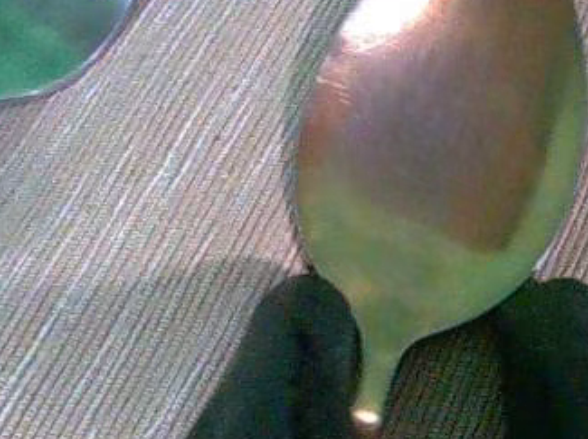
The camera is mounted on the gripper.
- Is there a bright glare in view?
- Yes, there is a bright glare near the top.
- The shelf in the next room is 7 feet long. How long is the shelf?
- The shelf is 7 feet long.
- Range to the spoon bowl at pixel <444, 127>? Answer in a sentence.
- The spoon bowl at pixel <444, 127> is at a depth of 10.3 cm.
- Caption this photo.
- A shiny spoon sits between two dark gripper fingers over a striped surface.
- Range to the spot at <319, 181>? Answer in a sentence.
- The camera's distance to the spot at <319, 181> comes out to 10.6 cm.
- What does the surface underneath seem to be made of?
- Ribbed woven fabric
